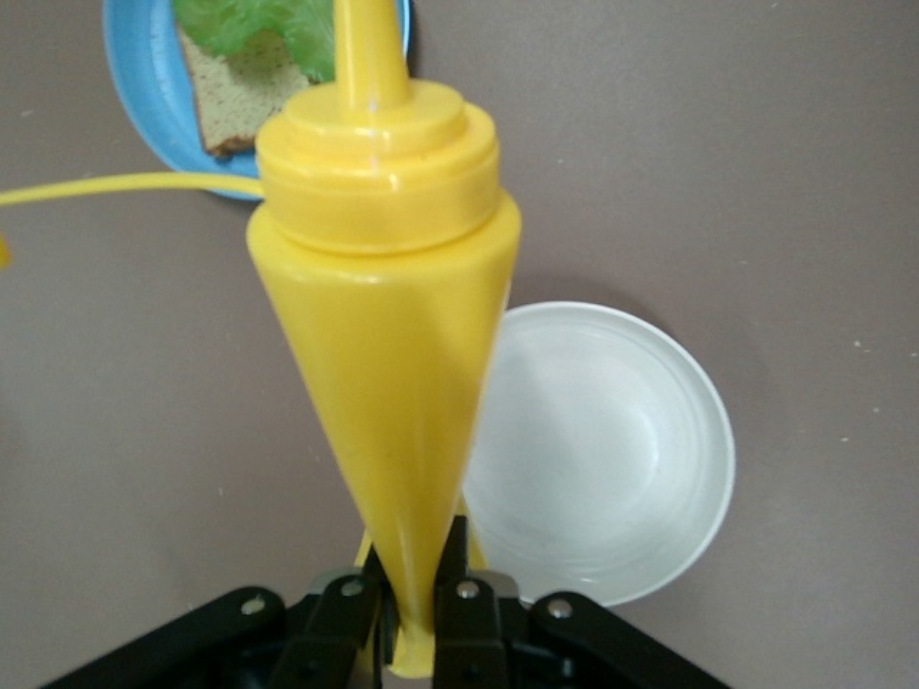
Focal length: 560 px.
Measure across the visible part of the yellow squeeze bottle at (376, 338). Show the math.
Real size ≈ 3.4 cm
Endpoints: (298, 361), (504, 302)
Size in pixels = sqrt((504 - 298)^2 + (361 - 302)^2) = 214 px
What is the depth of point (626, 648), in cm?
9.7
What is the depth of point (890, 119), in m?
0.299
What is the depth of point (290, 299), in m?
0.081
